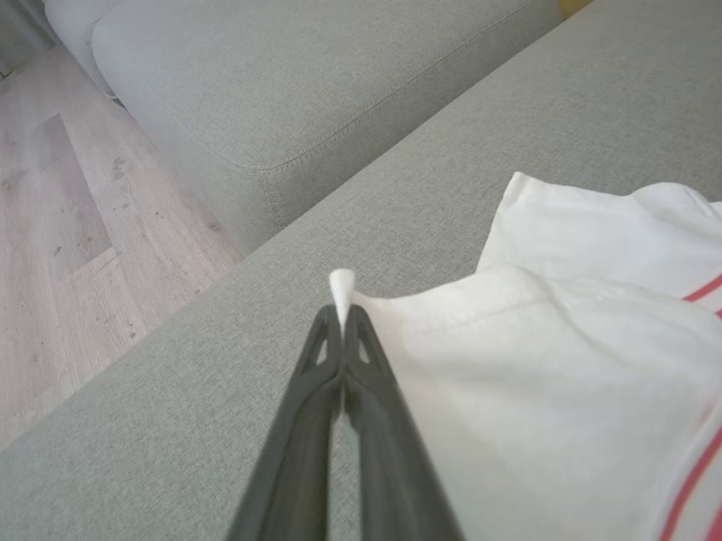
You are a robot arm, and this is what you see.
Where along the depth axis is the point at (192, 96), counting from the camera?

0.529 m

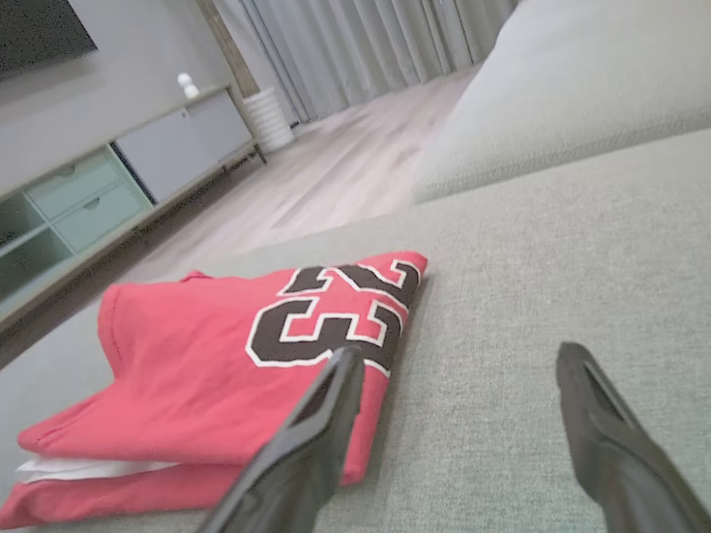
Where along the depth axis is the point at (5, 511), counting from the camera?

0.261 m

